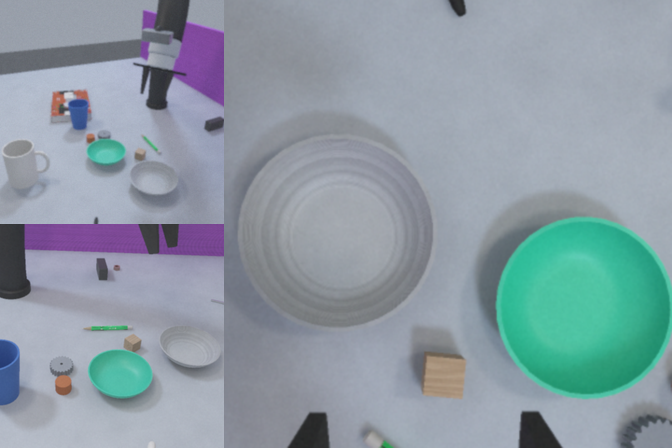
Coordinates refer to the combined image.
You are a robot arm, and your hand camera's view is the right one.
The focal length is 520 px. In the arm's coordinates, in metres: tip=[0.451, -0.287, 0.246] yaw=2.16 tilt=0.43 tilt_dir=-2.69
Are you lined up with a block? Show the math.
Block: pixel (443, 374)
Where the gripper would land: (402, 346)
Error right in the image ≈ 0.025 m
Error up in the image ≈ -0.016 m
Image right, in the arm's axes = (cos(yaw), sin(yaw)) = (cos(2.16), sin(2.16)) = (-0.556, 0.831)
Image up, in the arm's axes = (-sin(yaw), cos(yaw)) = (-0.831, -0.556)
Move = error right · image right + error up · image up = 0.025 · (-0.556, 0.831) + (-0.016) · (-0.831, -0.556) = (-0.001, 0.030) m
New position = tip + move = (0.451, -0.287) + (-0.001, 0.030) = (0.450, -0.257) m
Distance to move = √((-0.001)² + 0.030²) = 0.030 m
Lined up (within 0.02 m)? 0.030 ≥ 0.02, so no
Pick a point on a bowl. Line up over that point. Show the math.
Bowl: pixel (584, 308)
Where the gripper would land: (402, 346)
Error right in the image ≈ 0.127 m
Error up in the image ≈ 0.025 m
Image right, in the arm's axes = (cos(yaw), sin(yaw)) = (cos(2.16), sin(2.16)) = (-0.556, 0.831)
Image up, in the arm's axes = (-sin(yaw), cos(yaw)) = (-0.831, -0.556)
Move = error right · image right + error up · image up = 0.127 · (-0.556, 0.831) + 0.025 · (-0.831, -0.556) = (-0.091, 0.092) m
New position = tip + move = (0.451, -0.287) + (-0.091, 0.092) = (0.360, -0.195) m
Distance to move = √((-0.091)² + 0.092²) = 0.129 m
Lined up to begin with (within 0.02 m)? 0.129 ≥ 0.02, so no
